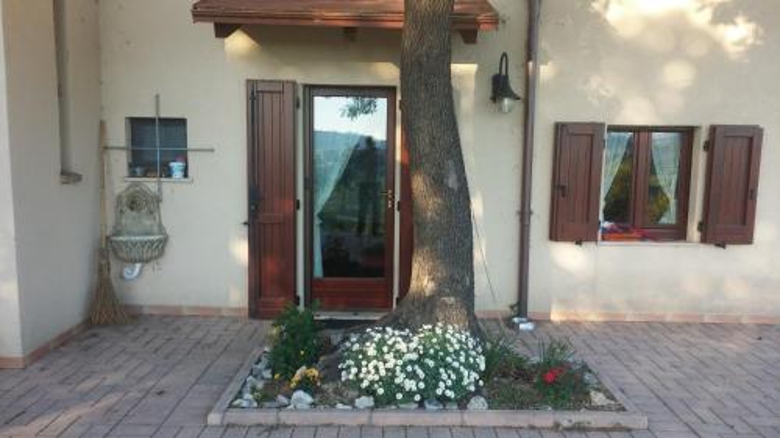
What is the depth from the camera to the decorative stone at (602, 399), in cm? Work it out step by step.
Edge pixels: (589, 397), (614, 401)
True size parallel to the image plane ≈ 15.5 cm
Apparent size = √((614 - 589)² + (401 - 397)²) = 25 px
Focal length ≈ 580 px
Distance = focal length · true size / apparent size = 580 · 15.5 / 25 = 359.6 cm
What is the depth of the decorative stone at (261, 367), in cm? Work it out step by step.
Edge pixels: (263, 355), (263, 379)
True size parallel to the image plane ≈ 16.5 cm
Apparent size = 379 - 355 = 24 px
Distance = focal length · true size / apparent size = 580 · 16.5 / 24 = 398.8 cm
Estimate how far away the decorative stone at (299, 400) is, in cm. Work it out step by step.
Edge pixels: (289, 401), (314, 401)
True size parallel to the image plane ≈ 14.1 cm
Apparent size = 314 - 289 = 25 px
Distance = focal length · true size / apparent size = 580 · 14.1 / 25 = 327.1 cm
